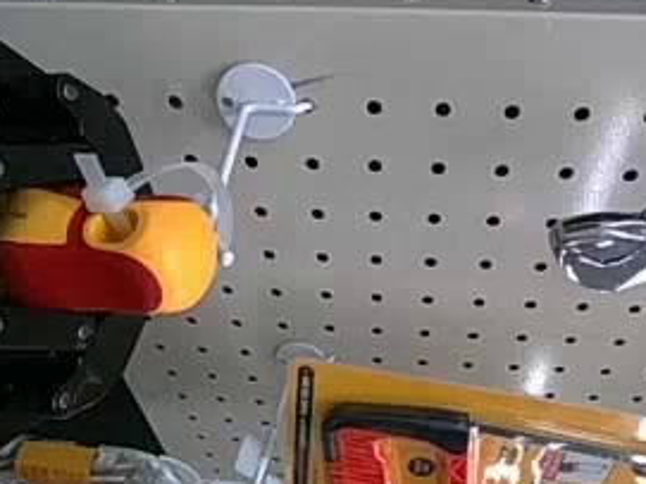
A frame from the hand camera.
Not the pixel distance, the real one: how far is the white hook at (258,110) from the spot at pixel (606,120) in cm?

14.6

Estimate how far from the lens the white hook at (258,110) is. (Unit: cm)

22.2

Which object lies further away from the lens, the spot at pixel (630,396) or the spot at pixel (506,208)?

spot at pixel (630,396)

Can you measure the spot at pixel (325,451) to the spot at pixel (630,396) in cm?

21.1

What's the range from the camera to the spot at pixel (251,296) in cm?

30.7

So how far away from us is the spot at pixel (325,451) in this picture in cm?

25.5

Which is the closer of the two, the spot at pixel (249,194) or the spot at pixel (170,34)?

spot at pixel (170,34)

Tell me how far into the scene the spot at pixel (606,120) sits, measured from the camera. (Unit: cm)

20.4

